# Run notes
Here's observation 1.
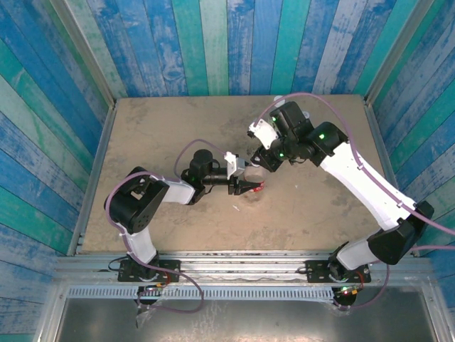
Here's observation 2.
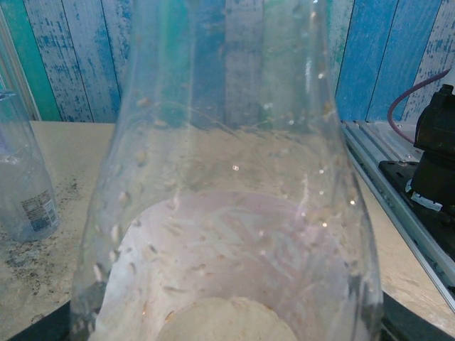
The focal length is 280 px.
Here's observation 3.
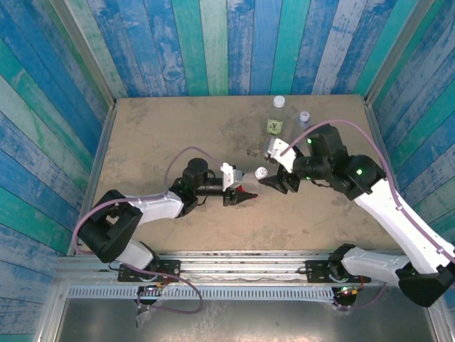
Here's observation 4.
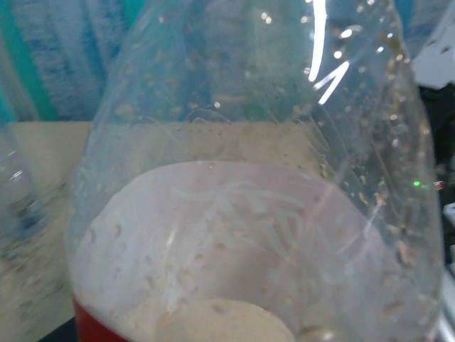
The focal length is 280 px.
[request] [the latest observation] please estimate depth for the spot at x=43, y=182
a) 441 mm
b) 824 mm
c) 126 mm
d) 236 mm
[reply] a
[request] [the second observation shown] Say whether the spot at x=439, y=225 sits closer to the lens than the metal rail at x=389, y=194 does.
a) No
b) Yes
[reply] b
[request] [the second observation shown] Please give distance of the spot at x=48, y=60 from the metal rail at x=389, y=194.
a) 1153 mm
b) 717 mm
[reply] b
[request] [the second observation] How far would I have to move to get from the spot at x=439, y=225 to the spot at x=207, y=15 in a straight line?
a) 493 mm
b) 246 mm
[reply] a
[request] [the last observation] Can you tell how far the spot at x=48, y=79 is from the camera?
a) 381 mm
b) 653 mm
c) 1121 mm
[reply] b
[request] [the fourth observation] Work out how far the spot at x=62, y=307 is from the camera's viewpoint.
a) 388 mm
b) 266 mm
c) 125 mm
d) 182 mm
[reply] b
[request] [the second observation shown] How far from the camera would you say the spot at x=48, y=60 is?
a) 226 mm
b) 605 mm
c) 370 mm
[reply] b
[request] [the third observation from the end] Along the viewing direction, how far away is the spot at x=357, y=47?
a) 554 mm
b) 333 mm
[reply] a
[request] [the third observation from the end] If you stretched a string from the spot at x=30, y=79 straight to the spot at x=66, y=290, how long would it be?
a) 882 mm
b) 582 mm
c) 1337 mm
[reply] b
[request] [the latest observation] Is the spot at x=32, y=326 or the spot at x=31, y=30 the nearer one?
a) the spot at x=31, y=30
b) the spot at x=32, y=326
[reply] b
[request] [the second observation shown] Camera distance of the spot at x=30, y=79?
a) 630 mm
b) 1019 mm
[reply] a
